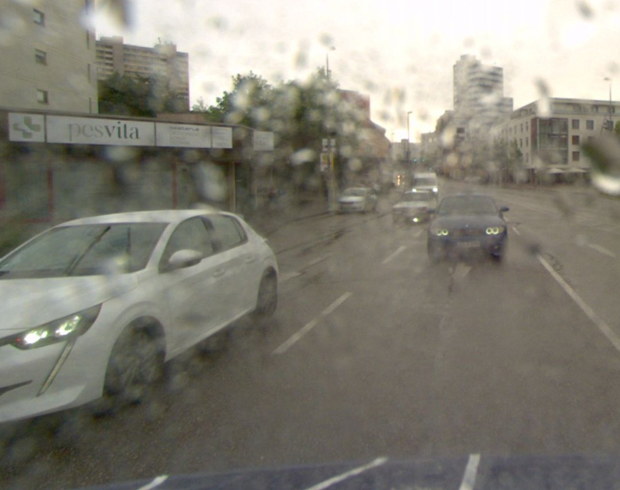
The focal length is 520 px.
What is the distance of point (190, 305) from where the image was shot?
546cm

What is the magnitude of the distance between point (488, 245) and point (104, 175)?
14.8 meters

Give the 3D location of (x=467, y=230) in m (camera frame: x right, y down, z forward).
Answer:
(3.17, -0.25, 10.26)

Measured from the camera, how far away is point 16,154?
62.9ft

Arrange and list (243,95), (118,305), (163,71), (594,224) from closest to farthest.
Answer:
(118,305), (594,224), (243,95), (163,71)

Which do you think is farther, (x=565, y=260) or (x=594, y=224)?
(x=594, y=224)

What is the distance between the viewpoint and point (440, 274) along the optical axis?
391 inches

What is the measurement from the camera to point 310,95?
47.6 metres

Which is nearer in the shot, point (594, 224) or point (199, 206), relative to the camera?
point (594, 224)

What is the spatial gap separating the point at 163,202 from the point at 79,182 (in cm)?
270

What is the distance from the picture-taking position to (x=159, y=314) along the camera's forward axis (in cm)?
503

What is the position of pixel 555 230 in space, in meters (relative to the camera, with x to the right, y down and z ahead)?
(8.15, -0.36, 16.17)

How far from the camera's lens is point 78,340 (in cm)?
441

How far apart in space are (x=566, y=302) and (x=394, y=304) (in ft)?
8.20

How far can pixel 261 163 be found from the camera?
34.2 meters

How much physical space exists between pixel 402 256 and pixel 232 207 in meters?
18.1

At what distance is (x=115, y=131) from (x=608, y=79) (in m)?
36.1

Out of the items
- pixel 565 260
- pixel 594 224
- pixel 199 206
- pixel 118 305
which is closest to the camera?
pixel 118 305

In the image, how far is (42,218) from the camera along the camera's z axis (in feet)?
65.3

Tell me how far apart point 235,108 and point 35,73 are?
12486 millimetres

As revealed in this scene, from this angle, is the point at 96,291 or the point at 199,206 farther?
the point at 199,206

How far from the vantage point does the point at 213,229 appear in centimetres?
637

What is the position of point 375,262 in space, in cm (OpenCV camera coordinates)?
(158, 42, 1232)
